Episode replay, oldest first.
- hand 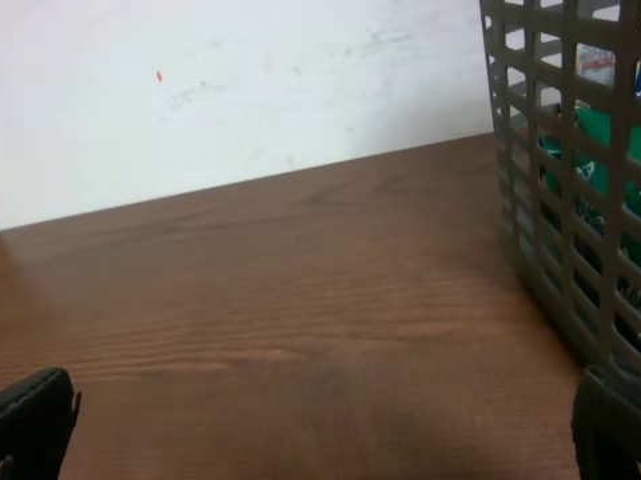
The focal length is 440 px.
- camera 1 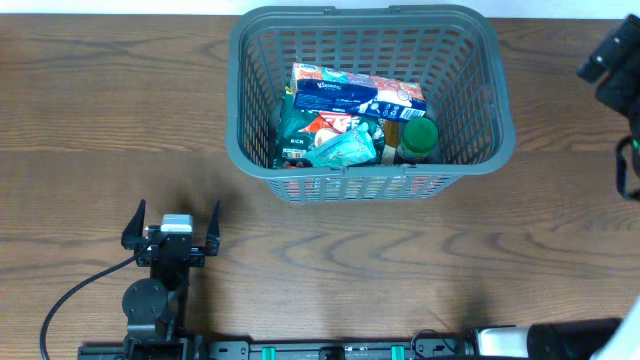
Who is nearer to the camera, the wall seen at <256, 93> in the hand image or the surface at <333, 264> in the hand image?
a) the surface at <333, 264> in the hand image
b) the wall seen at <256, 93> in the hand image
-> a
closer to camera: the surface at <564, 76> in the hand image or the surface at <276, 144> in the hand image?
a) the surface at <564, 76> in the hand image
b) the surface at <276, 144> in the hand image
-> a
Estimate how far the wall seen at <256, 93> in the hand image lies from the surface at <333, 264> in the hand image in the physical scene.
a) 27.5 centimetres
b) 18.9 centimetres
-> a
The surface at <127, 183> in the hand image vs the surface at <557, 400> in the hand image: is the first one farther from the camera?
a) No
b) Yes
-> b
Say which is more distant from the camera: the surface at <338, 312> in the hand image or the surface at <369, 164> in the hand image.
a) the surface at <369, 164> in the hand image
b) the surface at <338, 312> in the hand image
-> a
